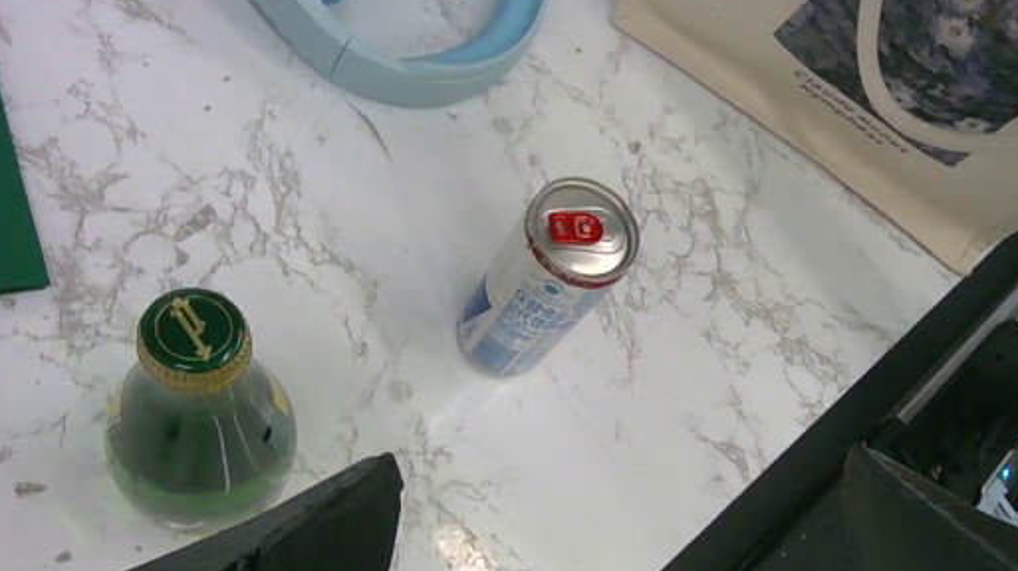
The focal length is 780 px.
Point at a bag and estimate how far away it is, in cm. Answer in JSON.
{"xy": [975, 52], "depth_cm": 45.5}
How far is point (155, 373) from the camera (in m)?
0.207
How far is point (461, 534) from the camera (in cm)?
40.6
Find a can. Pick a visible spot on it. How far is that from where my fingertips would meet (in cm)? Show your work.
Where the fingertips would meet: pixel (617, 468), depth ≈ 14.9 cm
Can: pixel (572, 248), depth ≈ 33.3 cm
Ahead = object depth - fingertip depth = 33.3 - 14.9 = 18.4 cm
Right of the fingertips ≈ -2.1 cm
Down from the fingertips ≈ -7.1 cm
Straight-line distance = √(ahead² + right² + down²) = √(18.4² + (-2.1)² + (-7.1)²) = 19.8 cm
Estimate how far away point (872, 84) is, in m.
0.488
